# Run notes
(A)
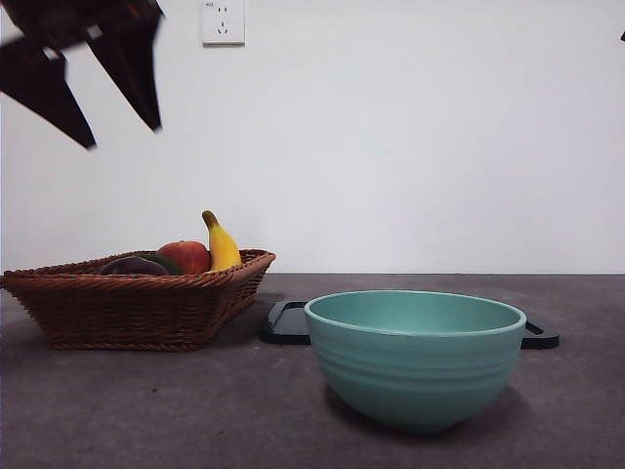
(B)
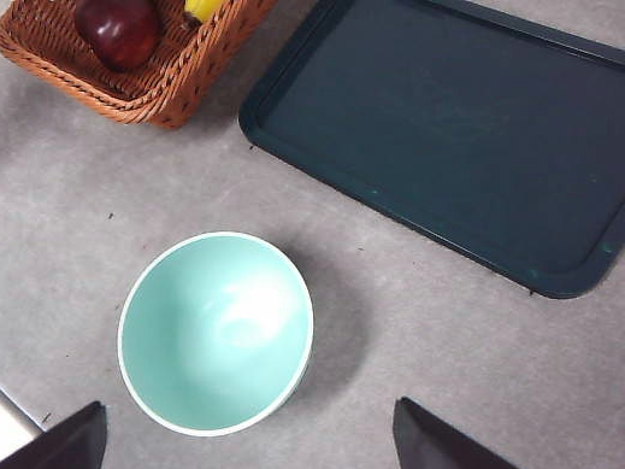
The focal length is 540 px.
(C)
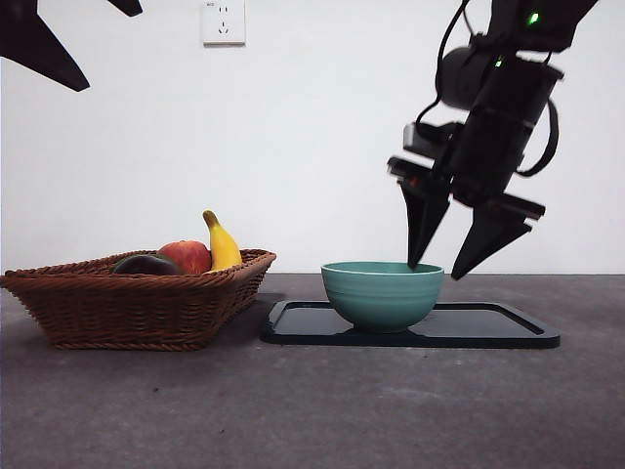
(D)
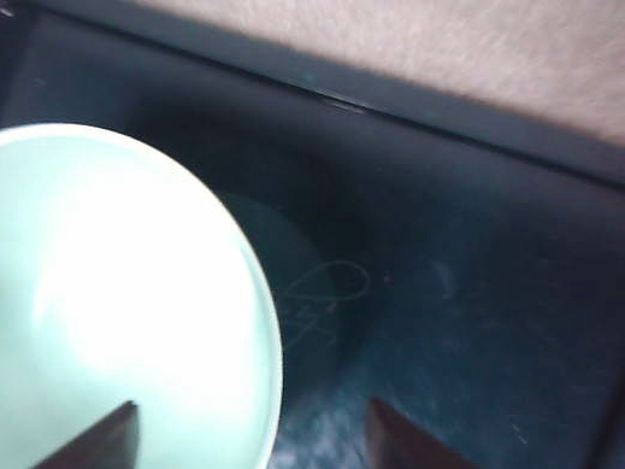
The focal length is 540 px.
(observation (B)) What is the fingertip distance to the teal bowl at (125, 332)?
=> About 23.2 centimeters.
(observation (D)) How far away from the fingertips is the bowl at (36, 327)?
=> About 10.3 centimeters.
